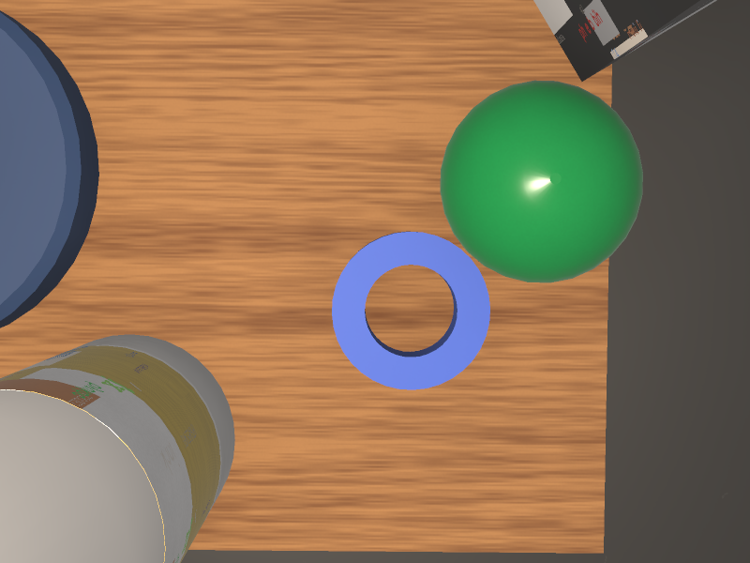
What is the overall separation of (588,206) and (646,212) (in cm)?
7.2

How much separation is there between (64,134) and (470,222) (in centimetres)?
13.7

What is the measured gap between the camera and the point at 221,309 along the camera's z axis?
0.442m

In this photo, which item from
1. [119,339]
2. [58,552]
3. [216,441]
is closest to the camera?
[58,552]

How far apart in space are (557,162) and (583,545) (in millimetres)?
152

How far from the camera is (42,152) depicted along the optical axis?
1.329 feet

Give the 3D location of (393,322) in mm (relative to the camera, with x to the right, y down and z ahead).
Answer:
(7, 15, 443)

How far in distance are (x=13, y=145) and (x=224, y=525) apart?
154 millimetres

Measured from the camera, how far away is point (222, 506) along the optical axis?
44.6 cm

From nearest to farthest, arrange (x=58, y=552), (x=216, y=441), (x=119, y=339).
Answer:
(x=58, y=552) < (x=216, y=441) < (x=119, y=339)

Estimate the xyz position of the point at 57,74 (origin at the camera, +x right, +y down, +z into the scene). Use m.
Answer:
(-0.106, -0.069, 0.410)

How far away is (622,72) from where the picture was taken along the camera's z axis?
0.439 metres

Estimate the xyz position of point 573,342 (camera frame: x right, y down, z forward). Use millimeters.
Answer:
(72, 22, 443)

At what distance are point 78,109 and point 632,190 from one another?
187 millimetres

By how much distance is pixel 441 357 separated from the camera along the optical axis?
16.70 inches

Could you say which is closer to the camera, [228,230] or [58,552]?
[58,552]

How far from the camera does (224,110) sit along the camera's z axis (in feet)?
1.441

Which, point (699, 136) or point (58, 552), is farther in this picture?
point (699, 136)

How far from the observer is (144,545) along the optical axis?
0.272 m

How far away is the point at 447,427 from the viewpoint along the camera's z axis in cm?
44.5

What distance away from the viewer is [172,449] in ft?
1.085

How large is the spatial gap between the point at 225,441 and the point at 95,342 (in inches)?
2.23

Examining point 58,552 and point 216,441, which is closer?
point 58,552
